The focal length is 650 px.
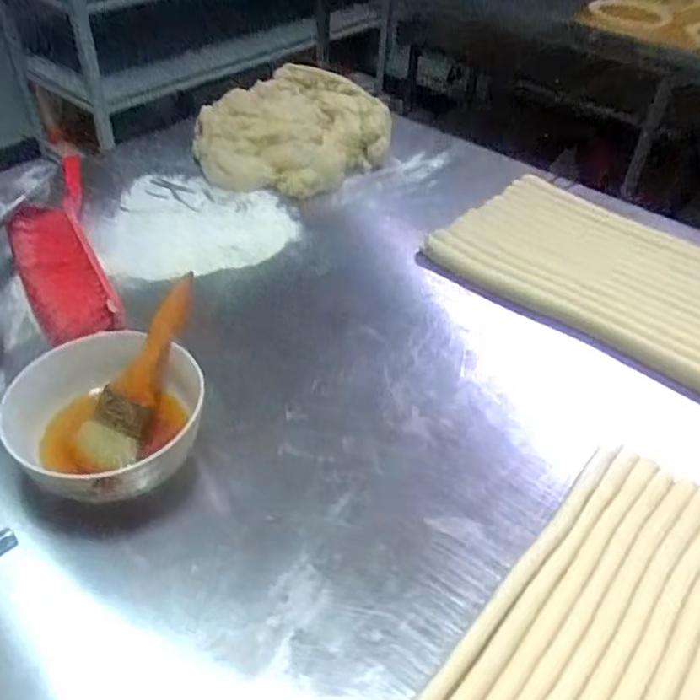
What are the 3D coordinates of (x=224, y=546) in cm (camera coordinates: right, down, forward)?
(-9.8, 15.3, 50.8)

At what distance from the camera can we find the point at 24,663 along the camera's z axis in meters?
0.438

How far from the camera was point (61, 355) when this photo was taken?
551 millimetres

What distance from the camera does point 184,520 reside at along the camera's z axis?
0.519 meters

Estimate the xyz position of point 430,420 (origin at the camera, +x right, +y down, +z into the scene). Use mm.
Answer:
(78, 68, 627)

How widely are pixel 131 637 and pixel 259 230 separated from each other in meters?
0.496

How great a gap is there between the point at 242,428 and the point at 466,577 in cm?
22.9

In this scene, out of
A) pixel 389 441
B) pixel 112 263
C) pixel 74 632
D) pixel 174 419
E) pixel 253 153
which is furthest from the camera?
pixel 253 153

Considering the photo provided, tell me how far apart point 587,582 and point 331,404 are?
0.265m

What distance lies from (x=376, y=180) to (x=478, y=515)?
53.2 cm

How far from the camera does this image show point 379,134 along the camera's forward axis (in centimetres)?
94.2

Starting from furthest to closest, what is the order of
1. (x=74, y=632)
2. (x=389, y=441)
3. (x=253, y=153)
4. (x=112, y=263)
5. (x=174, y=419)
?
(x=253, y=153), (x=112, y=263), (x=389, y=441), (x=174, y=419), (x=74, y=632)

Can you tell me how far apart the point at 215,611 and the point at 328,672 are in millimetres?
91

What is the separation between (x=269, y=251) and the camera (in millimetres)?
788

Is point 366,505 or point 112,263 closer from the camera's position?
point 366,505

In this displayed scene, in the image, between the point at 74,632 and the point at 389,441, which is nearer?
the point at 74,632

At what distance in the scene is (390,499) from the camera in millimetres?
559

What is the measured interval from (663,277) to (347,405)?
1.206 ft

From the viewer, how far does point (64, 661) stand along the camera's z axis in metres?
0.440

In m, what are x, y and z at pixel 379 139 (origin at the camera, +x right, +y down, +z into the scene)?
(0.042, -0.305, 0.941)

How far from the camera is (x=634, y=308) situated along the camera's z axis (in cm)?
72.3

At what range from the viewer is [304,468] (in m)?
0.568

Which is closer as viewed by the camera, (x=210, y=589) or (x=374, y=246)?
(x=210, y=589)
